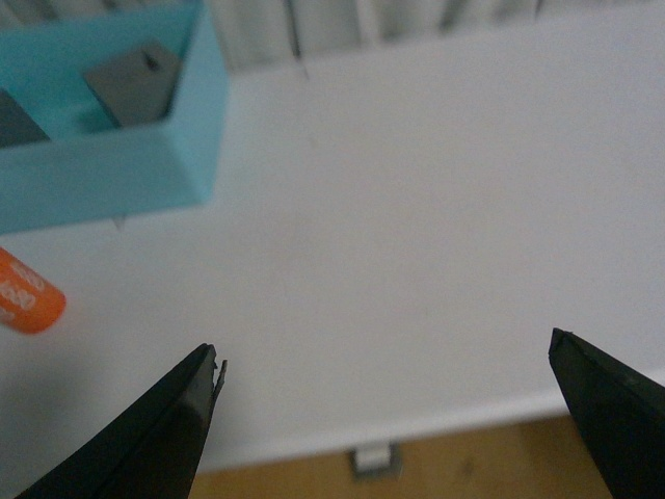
> Depth reading at the spot at <22, 272>, in cm?
33.4 centimetres.
> What's the camera's distance to the spot at <152, 291>, in cm?
37.8 centimetres.
> Tell me by how much the spot at <341, 99> is farther from the camera than the spot at <346, 295>. Give it in cm.
15.6 centimetres.
